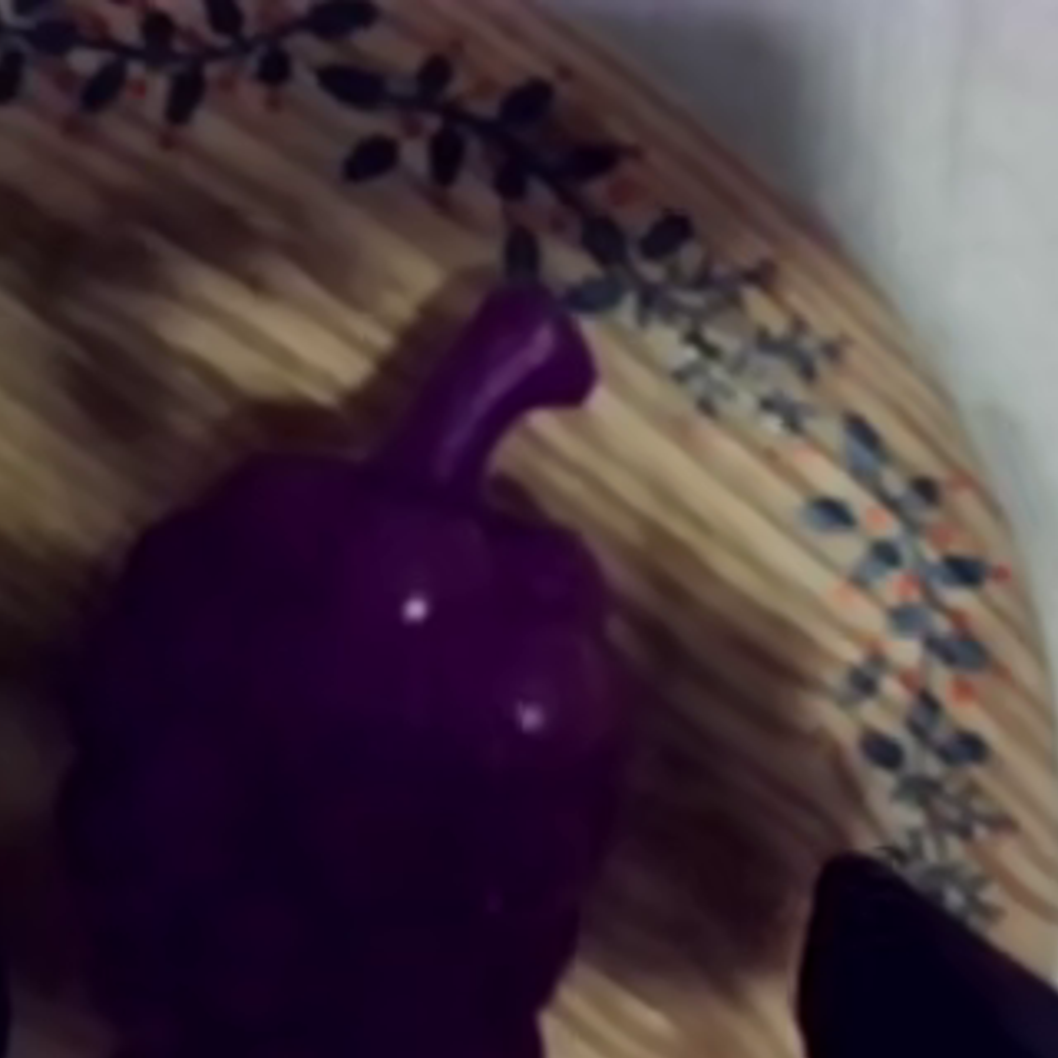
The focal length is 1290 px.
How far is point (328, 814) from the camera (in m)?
0.12
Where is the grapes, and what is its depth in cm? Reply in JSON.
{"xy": [348, 828], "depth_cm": 12.3}
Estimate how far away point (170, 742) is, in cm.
12.5
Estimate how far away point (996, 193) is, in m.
0.16
